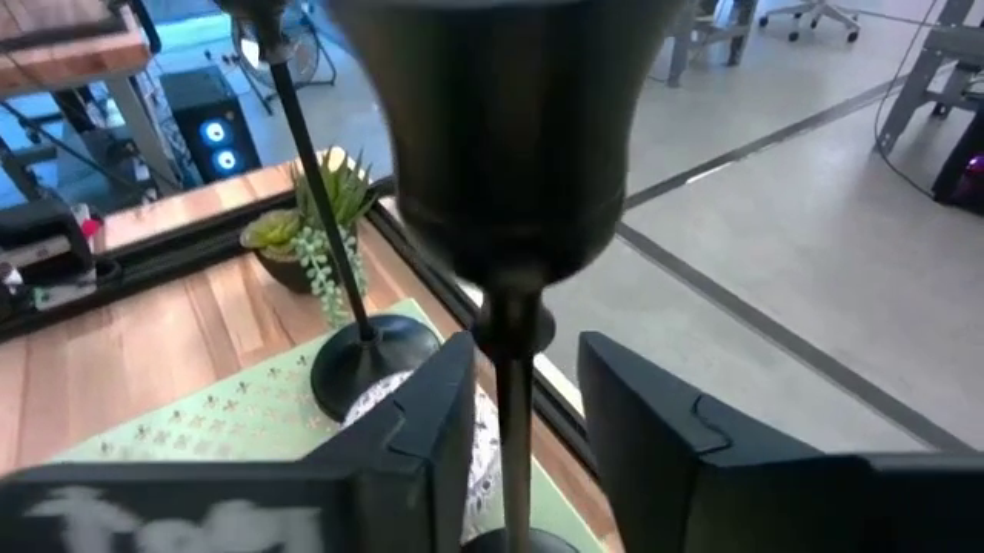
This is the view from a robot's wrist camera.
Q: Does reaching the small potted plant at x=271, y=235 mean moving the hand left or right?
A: Left
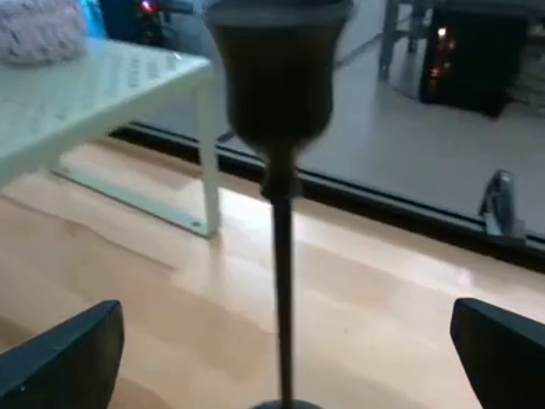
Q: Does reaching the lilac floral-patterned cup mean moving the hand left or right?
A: Left
